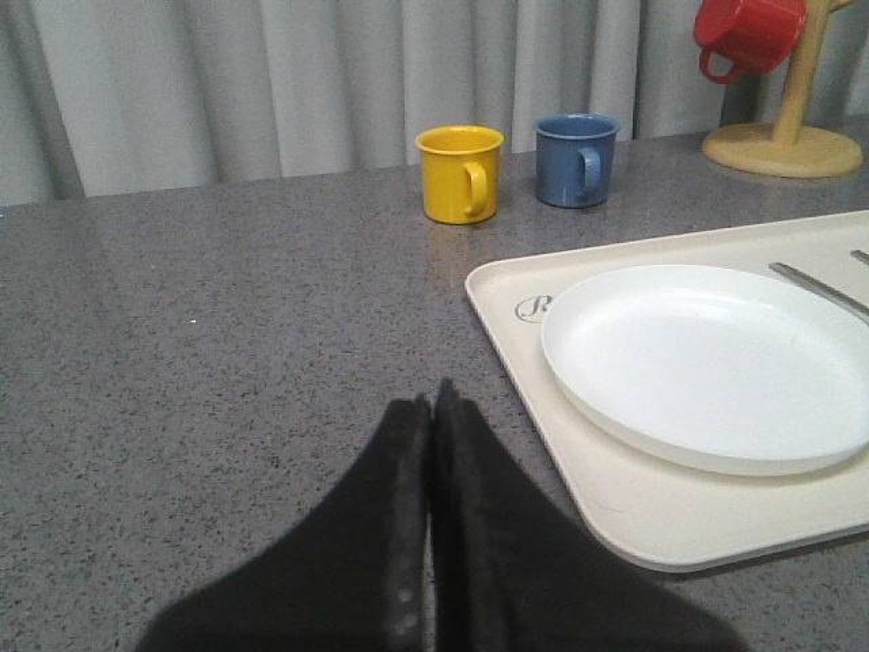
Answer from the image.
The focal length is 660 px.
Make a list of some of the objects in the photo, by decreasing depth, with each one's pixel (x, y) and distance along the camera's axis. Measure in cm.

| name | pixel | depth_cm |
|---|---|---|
| wooden mug stand | [786, 147] | 70.4 |
| red mug | [758, 35] | 61.8 |
| blue mug | [575, 152] | 58.4 |
| yellow mug | [459, 163] | 55.6 |
| metal utensil | [799, 277] | 47.9 |
| white plate | [709, 368] | 38.4 |
| beige tray | [652, 512] | 29.8 |

